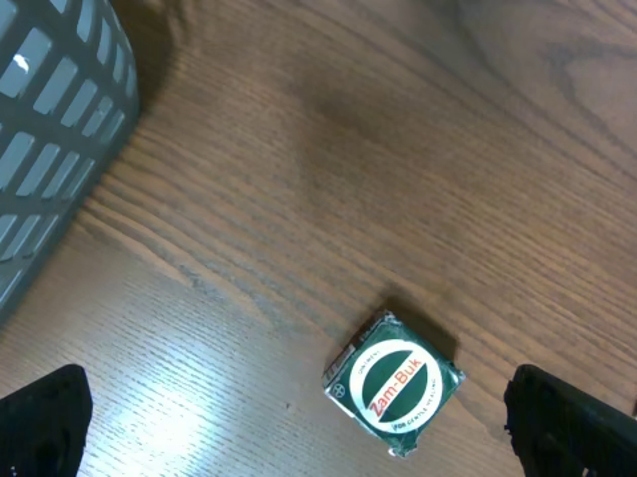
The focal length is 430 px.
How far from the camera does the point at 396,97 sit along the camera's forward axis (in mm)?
294

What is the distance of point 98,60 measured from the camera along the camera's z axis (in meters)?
0.19

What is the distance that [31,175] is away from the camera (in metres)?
0.19

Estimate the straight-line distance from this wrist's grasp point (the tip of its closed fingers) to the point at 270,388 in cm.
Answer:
20.0

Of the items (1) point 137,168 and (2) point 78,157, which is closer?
(2) point 78,157

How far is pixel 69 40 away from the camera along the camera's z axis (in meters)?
0.16

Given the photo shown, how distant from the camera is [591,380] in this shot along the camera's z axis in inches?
11.79

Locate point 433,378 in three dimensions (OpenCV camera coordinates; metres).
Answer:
(0.069, 0.085, 0.264)

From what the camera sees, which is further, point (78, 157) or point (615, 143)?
point (615, 143)

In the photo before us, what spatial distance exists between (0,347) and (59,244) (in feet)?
0.26

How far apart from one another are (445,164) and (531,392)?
22.8cm

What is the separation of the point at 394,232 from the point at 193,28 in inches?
7.61

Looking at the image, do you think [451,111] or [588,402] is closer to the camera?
[588,402]

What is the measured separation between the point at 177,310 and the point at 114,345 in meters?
0.05

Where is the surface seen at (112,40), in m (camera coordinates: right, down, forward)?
(-0.095, -0.092, 0.193)

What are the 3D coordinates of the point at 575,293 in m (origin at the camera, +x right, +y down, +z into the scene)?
(0.174, 0.037, 0.300)

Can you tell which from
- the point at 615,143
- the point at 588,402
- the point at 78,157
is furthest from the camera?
the point at 615,143

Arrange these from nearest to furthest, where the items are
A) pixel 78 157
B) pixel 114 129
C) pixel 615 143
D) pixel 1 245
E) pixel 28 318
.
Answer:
1. pixel 1 245
2. pixel 78 157
3. pixel 114 129
4. pixel 28 318
5. pixel 615 143

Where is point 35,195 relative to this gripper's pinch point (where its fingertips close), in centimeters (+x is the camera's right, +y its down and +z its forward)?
(-13.3, -5.5, 10.9)

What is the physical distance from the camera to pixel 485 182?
297 mm

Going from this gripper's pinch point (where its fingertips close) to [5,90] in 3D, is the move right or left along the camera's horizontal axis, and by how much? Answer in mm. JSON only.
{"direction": "left", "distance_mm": 100}

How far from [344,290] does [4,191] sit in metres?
0.20

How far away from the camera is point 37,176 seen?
0.20 meters

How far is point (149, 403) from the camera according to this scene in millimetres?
276

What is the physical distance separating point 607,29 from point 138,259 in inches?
14.04

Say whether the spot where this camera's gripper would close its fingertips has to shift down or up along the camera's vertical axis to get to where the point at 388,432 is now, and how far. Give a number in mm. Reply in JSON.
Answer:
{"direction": "down", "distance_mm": 82}

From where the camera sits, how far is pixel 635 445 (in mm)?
64
